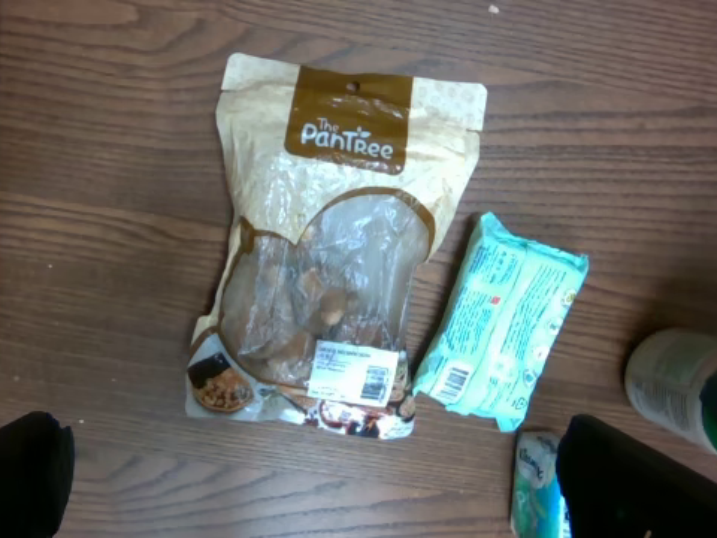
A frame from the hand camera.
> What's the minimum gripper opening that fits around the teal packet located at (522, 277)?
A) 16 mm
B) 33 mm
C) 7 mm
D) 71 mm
D
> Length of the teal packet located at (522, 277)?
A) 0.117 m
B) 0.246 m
A
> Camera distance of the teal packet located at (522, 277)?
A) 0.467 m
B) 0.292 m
B
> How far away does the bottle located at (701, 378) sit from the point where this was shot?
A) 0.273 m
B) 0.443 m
A
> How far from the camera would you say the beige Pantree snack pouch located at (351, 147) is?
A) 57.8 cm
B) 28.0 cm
B
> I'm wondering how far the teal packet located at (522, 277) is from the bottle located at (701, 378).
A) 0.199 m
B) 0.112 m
B
